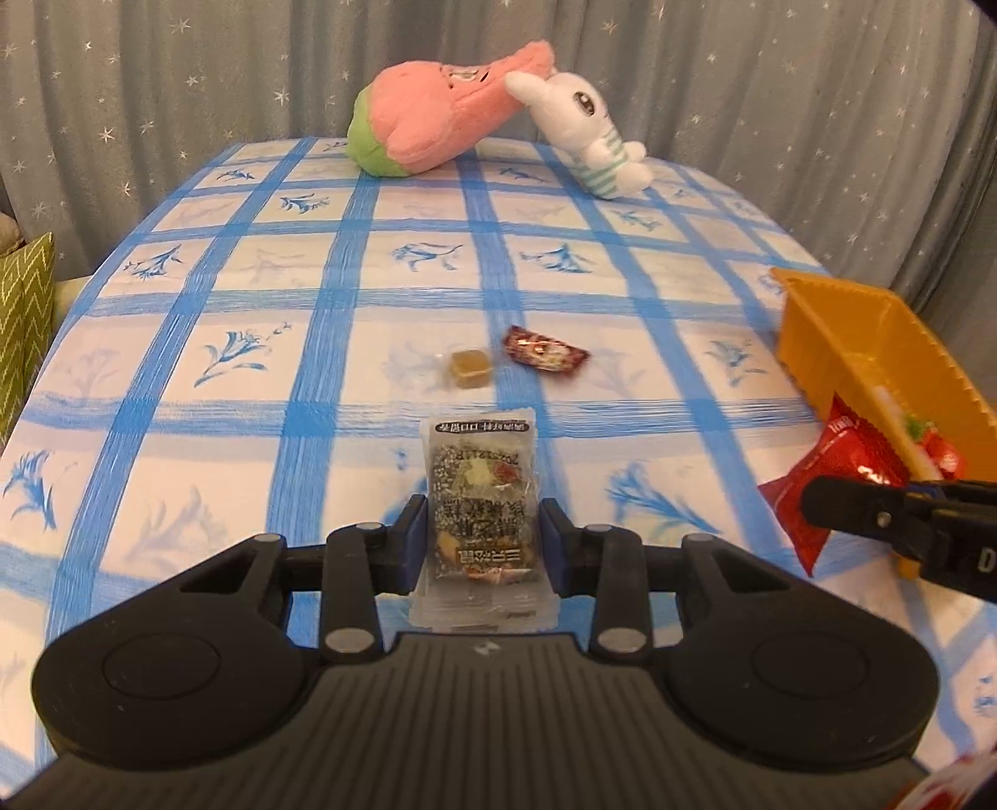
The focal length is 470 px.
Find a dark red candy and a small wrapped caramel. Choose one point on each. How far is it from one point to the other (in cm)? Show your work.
Dark red candy: at (544, 349), depth ≈ 27.6 cm
Small wrapped caramel: at (469, 368), depth ≈ 26.6 cm
Gap in the image plane ≈ 4.6 cm
Depth gap = 27.6 - 26.6 = 1.0 cm
Straight-line distance = √(gap in the image plane² + depth gap²) = √(4.6² + 1.0²) = 4.7 cm
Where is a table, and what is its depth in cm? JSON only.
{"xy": [250, 399], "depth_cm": 24.2}
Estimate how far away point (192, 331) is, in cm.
27.3
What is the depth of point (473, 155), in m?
0.558
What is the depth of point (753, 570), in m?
0.077
